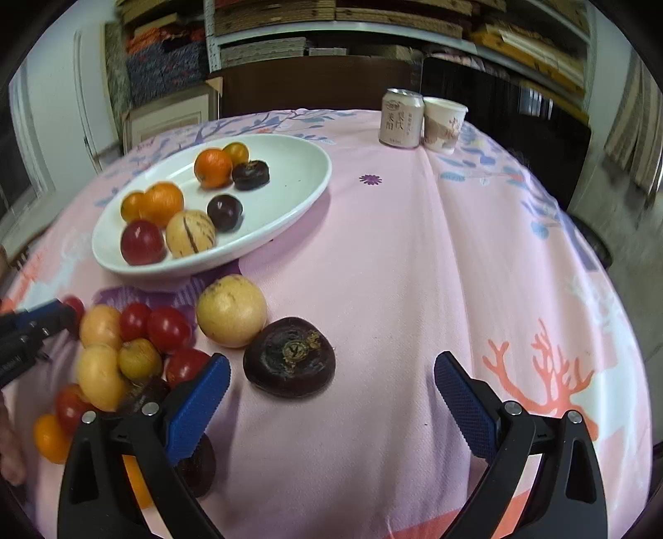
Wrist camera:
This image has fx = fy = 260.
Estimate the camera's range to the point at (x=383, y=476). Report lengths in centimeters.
about 9.4 cm
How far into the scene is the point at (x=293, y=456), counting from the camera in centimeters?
about 10.4 cm
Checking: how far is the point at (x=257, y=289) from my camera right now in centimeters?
about 13.7 cm
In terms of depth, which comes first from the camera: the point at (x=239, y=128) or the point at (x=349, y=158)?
the point at (x=349, y=158)
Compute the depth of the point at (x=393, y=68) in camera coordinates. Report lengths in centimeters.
about 74.7 cm
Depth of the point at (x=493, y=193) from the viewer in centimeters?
about 25.1 cm
